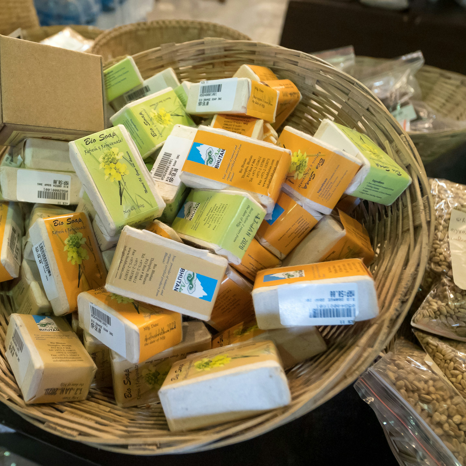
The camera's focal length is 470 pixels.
### Would the point at (380, 337) be farther from the viewpoint than the white wrapped soap bar at (220, 163)?
No.

### Find the distance between the cardboard box and the camera.
Depth: 41.1 centimeters.

### Figure out the depth difference between the point at (73, 241) and the closer point at (35, 390)
6.1 centimeters.

### Estimate how far from the lens the point at (4, 238) is.
Approximately 40.6 centimeters.

